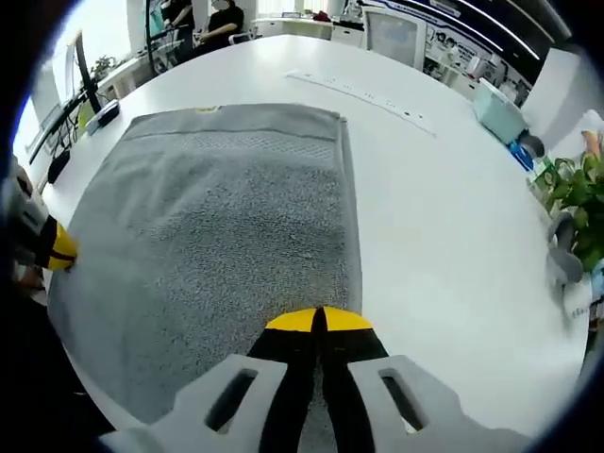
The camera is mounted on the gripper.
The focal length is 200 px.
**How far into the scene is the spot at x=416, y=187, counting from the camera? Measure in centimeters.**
around 18.9 centimeters

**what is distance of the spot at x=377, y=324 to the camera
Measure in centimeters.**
around 11.8 centimeters

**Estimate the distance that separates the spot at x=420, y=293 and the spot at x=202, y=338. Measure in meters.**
around 0.159 meters

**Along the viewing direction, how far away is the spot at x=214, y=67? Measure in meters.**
around 0.334 meters

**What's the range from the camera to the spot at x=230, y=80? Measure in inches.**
around 11.1 inches

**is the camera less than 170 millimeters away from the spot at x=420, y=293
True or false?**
true

